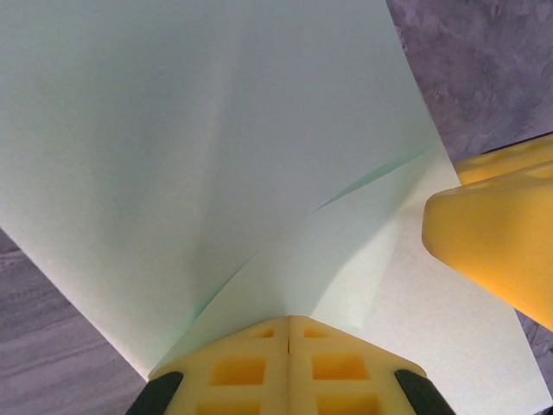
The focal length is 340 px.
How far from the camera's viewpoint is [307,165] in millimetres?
89

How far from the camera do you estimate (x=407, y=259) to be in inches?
4.29

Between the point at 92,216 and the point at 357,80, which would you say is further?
the point at 357,80

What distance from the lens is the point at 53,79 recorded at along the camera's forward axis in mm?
57

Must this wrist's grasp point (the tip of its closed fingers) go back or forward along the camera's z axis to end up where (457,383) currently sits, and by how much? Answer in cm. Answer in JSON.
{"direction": "forward", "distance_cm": 4.7}

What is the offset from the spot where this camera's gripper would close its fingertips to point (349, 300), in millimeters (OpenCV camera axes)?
(19, -7, 8)

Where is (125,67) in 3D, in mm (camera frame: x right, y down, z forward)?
(-29, -26, 63)

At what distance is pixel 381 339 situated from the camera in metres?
0.112

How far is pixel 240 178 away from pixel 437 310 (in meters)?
0.089

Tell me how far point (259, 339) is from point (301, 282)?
0.067 ft

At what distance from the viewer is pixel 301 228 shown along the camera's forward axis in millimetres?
90

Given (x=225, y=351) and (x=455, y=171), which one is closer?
(x=225, y=351)

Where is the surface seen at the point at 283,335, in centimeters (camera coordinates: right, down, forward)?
(0.1, 2.9, 7.8)

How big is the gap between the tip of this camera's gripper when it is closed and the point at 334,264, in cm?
2.4

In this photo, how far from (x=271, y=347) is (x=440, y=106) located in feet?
0.309

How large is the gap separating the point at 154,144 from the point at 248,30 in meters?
0.032

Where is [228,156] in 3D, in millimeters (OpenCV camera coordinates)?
(-12, -12, 77)

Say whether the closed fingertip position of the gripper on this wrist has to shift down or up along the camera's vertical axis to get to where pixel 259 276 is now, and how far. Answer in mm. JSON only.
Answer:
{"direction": "up", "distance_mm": 18}

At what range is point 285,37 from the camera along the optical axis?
0.079m

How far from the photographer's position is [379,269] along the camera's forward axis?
0.104 metres

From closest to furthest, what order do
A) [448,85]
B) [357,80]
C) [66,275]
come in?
[66,275], [357,80], [448,85]

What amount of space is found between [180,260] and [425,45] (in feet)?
0.316

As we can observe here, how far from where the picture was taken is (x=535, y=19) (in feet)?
0.445

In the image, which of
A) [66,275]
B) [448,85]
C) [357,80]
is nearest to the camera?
[66,275]

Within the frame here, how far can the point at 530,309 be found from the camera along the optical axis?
69 millimetres

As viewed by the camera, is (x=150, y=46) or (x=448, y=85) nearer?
(x=150, y=46)
